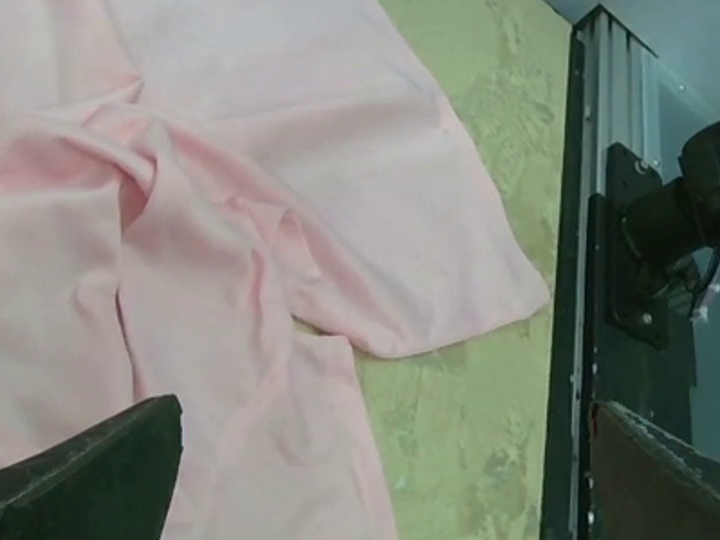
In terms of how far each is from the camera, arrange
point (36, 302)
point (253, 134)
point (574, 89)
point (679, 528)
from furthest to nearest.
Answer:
point (574, 89) > point (253, 134) > point (36, 302) > point (679, 528)

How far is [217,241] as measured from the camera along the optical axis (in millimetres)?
353

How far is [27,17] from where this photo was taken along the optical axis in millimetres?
378

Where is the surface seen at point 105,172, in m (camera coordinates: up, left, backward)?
(0.044, 0.115, -0.332)

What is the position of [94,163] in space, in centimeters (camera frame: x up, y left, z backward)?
(4.8, 11.9, -33.0)

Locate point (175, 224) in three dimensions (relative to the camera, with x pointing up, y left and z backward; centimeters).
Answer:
(2.1, 8.6, -34.0)

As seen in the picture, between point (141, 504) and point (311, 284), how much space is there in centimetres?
27.6

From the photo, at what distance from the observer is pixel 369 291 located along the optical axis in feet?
1.38

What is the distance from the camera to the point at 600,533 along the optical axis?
17.89 inches

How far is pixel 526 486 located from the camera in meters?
0.44

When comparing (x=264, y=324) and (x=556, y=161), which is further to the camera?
(x=556, y=161)

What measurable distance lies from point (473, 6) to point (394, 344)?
1.166ft

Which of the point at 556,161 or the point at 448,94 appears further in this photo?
the point at 556,161

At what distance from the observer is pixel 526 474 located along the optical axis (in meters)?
0.45

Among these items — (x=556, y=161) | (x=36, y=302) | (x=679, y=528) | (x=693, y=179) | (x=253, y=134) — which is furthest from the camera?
(x=556, y=161)

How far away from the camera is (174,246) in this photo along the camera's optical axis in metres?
0.35

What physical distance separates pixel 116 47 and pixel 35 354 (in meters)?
0.17

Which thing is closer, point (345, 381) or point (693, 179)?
point (345, 381)

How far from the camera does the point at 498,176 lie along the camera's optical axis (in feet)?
1.81

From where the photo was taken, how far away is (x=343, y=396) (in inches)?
15.33

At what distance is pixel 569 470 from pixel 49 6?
0.42 m

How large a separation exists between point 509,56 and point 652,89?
22.6cm

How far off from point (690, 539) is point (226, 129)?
1.201 feet
